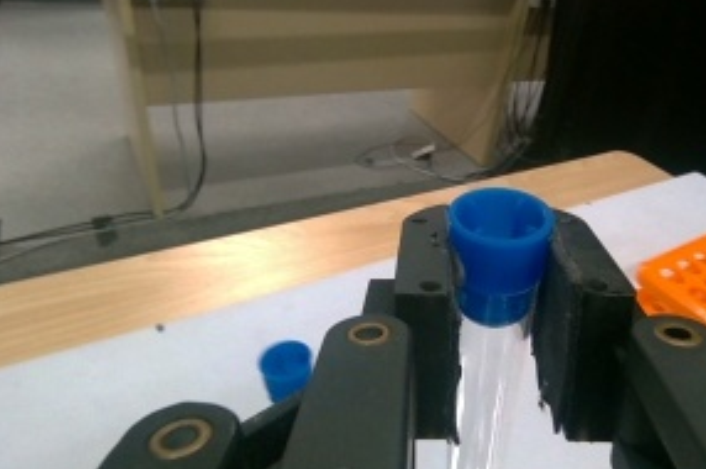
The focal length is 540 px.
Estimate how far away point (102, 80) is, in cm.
229.3
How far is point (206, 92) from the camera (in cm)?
143.0
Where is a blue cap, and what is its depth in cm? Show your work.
Position in the image: (502, 220)
Opposite edges: (502, 188), (502, 324)
Size in pixels = 324 - 188 = 136 px
True size ≈ 2.8 cm
Depth = focal length * true size / size in pixels = 540 * 2.8 / 136 = 11.1 cm
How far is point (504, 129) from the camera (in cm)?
200.6
